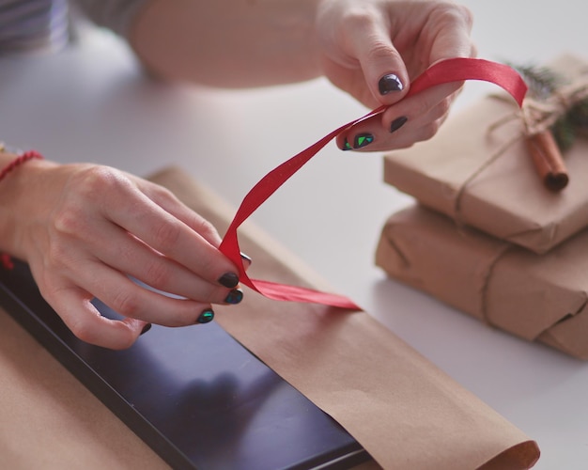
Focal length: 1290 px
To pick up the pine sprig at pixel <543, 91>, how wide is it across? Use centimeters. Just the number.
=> 3.7
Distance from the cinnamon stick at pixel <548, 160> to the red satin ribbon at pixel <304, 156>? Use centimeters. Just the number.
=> 23.0
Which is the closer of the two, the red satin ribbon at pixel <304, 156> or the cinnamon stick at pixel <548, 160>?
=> red satin ribbon
